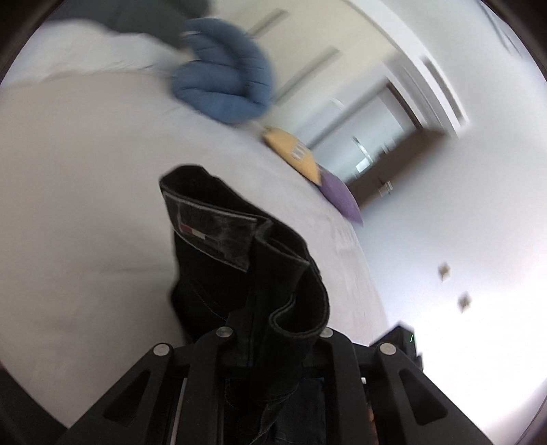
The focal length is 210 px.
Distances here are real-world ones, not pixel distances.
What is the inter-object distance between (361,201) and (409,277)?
1.001 metres

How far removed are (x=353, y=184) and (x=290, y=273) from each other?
2.511 m

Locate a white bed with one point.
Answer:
(85, 205)

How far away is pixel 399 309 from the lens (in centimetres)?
115.1

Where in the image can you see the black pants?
(246, 267)

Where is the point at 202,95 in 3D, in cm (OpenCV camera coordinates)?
(-26.6, -54.8, 63.1)

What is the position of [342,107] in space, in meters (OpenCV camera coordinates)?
(0.821, -1.529, 1.988)

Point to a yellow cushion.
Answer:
(297,154)

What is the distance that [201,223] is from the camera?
0.315ft

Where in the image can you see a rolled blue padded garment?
[222,75]

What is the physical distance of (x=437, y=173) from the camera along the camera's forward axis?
1479 mm

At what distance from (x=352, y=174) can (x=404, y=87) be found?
1547 mm

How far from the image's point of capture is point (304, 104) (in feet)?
5.750

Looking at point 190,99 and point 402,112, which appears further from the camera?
point 402,112

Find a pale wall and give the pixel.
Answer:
[461, 223]

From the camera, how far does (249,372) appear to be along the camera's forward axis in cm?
7.0

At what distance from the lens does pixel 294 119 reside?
186.2 centimetres

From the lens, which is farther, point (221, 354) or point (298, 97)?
point (298, 97)

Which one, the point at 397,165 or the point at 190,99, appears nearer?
the point at 190,99

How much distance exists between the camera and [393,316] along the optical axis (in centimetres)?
115.8

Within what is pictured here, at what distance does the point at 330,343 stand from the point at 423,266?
1.538 metres

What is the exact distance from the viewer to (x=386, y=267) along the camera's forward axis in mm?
1436

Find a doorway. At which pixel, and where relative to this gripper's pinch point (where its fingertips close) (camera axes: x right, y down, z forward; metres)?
[386,136], offset (1.630, -1.484, 2.253)
